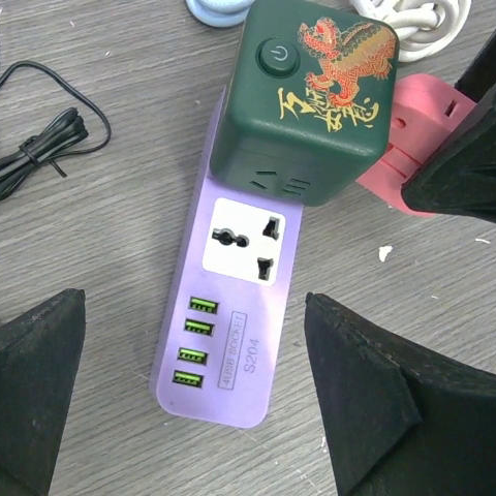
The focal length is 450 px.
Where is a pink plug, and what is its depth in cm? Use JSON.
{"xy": [431, 107], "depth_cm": 15.9}
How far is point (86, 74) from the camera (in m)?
0.23
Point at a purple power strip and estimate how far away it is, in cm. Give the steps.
Pixel: (212, 377)
Edges: (181, 252), (291, 274)
Size in the image = √((291 − 181)² + (274 − 252)²) = 112 px
True size ≈ 5.0 cm
Depth = focal length × true size ÷ size in the image = 450 × 5.0 ÷ 112 = 20.1 cm
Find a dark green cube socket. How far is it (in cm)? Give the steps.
Pixel: (303, 133)
Edges: (229, 84), (389, 123)
Size in the image = √((389 − 229)² + (123 − 84)²) = 165 px
True size ≈ 5.6 cm
Depth = focal length × true size ÷ size in the image = 450 × 5.6 ÷ 165 = 15.3 cm
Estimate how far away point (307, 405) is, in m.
0.22
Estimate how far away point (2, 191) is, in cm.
20.0
